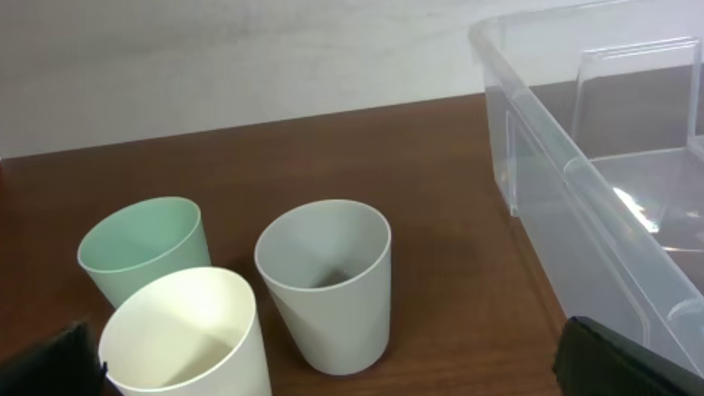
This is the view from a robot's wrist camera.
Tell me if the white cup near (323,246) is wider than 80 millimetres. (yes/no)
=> no
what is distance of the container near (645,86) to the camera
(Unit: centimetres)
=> 39.4 centimetres
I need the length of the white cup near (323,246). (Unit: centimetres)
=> 10.1 centimetres
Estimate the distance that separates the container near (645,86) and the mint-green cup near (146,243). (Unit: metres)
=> 0.416 metres
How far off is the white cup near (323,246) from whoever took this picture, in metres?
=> 0.310 metres
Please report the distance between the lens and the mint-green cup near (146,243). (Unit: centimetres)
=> 34.5 centimetres
